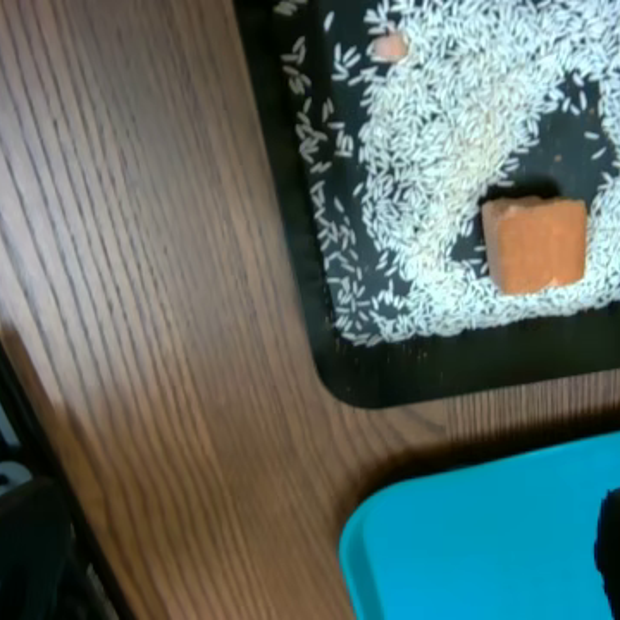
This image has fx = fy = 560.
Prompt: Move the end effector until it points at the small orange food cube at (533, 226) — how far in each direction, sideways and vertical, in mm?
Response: Right 79 millimeters and up 5 millimeters.

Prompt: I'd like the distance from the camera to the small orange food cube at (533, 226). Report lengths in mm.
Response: 221 millimeters.

